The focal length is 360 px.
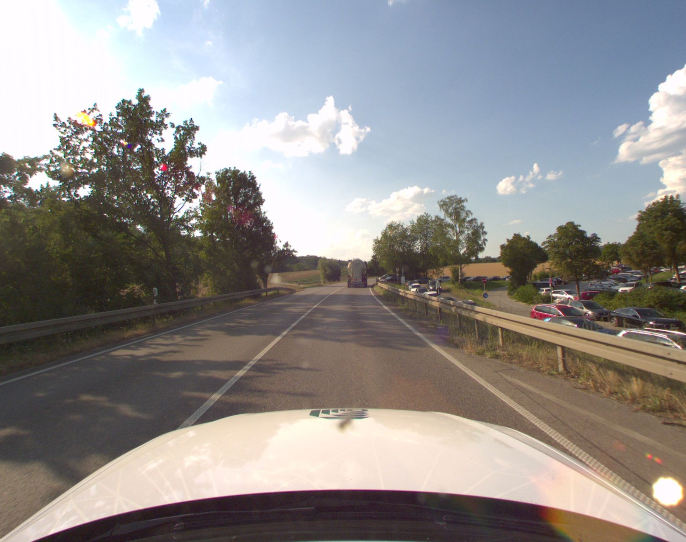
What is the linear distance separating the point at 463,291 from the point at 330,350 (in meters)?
47.4

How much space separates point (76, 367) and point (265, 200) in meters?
26.7

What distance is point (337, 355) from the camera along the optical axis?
6764mm

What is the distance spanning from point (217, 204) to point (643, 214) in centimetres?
5852

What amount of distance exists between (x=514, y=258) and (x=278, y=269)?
3790 centimetres

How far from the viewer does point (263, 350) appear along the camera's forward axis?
7.25m

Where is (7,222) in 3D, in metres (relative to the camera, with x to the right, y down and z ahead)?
(-10.90, -1.54, 11.31)

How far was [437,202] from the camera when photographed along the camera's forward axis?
59128mm

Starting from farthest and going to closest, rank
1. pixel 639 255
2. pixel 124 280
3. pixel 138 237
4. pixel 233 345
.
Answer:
1. pixel 639 255
2. pixel 138 237
3. pixel 124 280
4. pixel 233 345

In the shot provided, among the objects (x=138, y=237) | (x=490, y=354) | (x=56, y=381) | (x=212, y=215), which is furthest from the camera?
(x=212, y=215)

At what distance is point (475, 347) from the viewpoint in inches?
282

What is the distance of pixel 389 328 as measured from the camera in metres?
10.1

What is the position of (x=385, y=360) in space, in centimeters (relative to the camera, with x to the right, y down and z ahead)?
(75, 158, 638)

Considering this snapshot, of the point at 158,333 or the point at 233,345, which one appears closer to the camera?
the point at 233,345

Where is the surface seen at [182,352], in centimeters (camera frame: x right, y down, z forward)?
(-337, 169, 738)

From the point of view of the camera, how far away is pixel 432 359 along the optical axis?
6.32 meters

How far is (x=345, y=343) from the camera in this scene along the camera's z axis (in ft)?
26.2

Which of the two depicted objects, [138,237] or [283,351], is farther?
[138,237]

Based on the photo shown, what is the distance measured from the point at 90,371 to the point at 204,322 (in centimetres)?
680

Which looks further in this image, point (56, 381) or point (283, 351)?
point (283, 351)

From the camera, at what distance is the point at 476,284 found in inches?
2911

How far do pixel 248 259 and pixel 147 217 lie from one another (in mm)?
12661

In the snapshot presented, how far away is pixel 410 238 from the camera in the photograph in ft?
258
